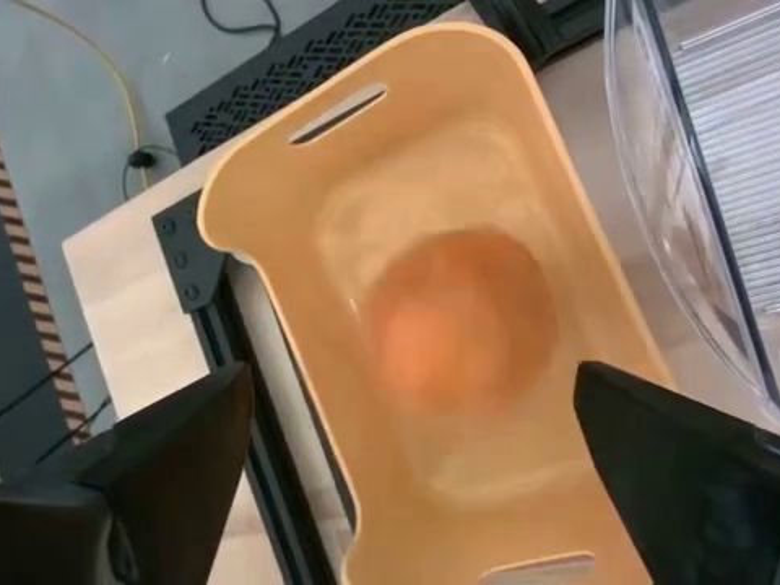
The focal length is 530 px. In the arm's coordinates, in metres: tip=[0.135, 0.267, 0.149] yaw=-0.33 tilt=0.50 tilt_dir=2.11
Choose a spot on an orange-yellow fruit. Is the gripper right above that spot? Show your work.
Orange-yellow fruit: pixel (460, 322)
Where the gripper would land: (512, 327)
Error right in the picture ~ -0.026 m
Error up in the picture ~ 0.001 m
Picture right, in the arm's axes = (cos(yaw), sin(yaw)) = (cos(-0.33), sin(-0.33)) = (0.946, -0.324)
Picture up, in the arm's axes = (-sin(yaw), cos(yaw)) = (0.324, 0.946)
Move = error right * picture right + error up * picture up = -0.026 * (0.946, -0.324) + 0.001 * (0.324, 0.946) = (-0.024, 0.009) m
Target = tip + move = (0.135, 0.267) + (-0.024, 0.009) = (0.111, 0.276) m
Distance to move = sqrt((-0.024)**2 + 0.009**2) = 0.026 m
Lined up (within 0.02 m)? 0.026 >= 0.02, so no
